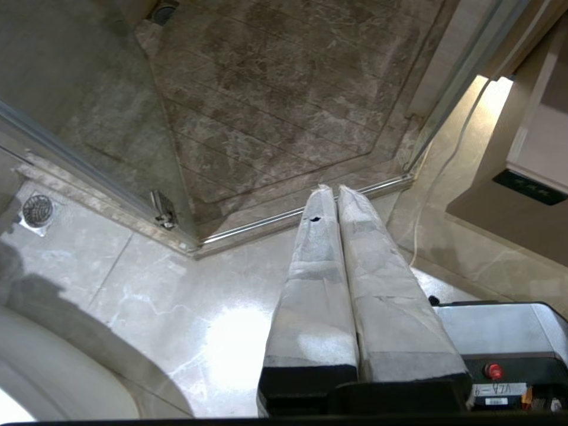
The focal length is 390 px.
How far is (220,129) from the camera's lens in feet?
2.673

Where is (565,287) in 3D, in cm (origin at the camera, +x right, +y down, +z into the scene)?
(67.3, 17.8, 88.1)

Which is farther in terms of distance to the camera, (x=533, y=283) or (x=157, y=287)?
(x=533, y=283)

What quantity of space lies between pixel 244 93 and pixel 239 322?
48.6 cm

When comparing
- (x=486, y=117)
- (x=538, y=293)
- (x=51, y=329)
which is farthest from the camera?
(x=486, y=117)

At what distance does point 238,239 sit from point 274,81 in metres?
0.347

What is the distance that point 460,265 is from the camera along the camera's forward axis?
869 millimetres

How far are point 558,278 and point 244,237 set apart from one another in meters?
0.753

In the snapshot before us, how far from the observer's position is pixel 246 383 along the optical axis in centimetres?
76.9

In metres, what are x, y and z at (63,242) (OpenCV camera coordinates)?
(-0.450, 0.060, 0.798)

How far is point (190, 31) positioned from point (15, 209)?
0.534 m

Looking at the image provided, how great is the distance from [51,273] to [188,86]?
47.6 cm

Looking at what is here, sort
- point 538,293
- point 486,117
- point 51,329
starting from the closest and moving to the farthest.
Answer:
1. point 51,329
2. point 538,293
3. point 486,117

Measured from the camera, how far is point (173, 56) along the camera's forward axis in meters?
0.872

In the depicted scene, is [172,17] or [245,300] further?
[172,17]

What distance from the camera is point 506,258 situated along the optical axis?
0.883m

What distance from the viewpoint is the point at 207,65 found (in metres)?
0.859

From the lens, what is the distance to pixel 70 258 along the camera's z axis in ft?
2.588

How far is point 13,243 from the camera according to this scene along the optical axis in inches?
30.94

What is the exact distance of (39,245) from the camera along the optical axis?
2.594 ft

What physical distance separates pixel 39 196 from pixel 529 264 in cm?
110.4

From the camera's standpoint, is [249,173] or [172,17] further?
[172,17]

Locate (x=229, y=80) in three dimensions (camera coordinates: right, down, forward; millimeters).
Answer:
(-119, -290, 849)
